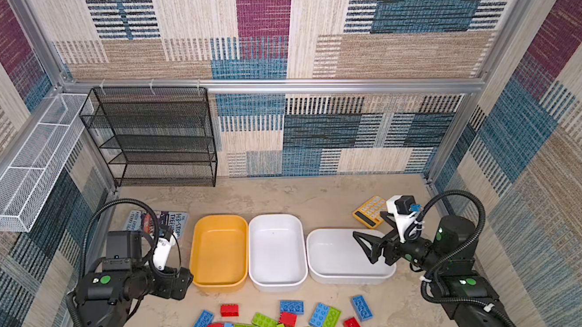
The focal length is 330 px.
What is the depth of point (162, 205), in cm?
116.6
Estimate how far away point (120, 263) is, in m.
0.582
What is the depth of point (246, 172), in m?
1.259
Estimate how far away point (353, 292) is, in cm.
94.8
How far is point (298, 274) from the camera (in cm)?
98.3
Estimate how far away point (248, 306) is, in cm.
91.5
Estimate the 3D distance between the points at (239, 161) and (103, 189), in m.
0.507
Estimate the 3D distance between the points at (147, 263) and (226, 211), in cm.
49.8
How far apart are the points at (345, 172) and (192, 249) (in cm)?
66.9
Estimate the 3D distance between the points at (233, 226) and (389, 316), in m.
0.509
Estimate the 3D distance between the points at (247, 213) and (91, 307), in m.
0.685
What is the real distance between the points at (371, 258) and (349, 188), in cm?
54.8
